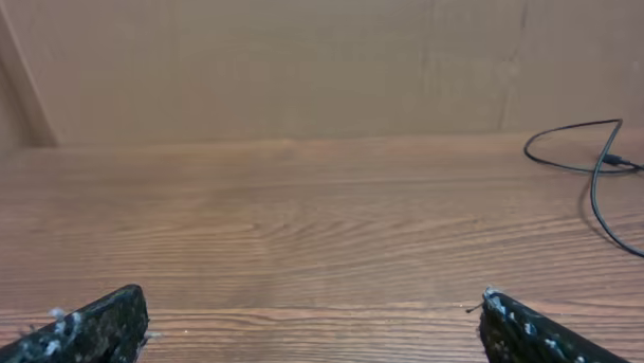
the brown board wall @ (297, 57) z distance from camera (cm) ... 55.7
point-to-point distance the spot at pixel (121, 337)–the brown board wall @ (297, 57) (cm) ... 53.1
the spot at pixel (121, 337) vs the spot at pixel (427, 53) farther ... spot at pixel (427, 53)
distance camera to the spot at pixel (459, 170) (cm) ... 49.5
straight-line distance the spot at pixel (562, 107) to the spot at pixel (459, 170) (cm) ... 26.7
nearer of the spot at pixel (424, 111) and the spot at pixel (157, 184) ... spot at pixel (157, 184)
the spot at pixel (431, 150) distance from viewpoint (cm) ... 55.4
range the spot at pixel (424, 111) to the spot at pixel (157, 184) (cm) ... 44.9
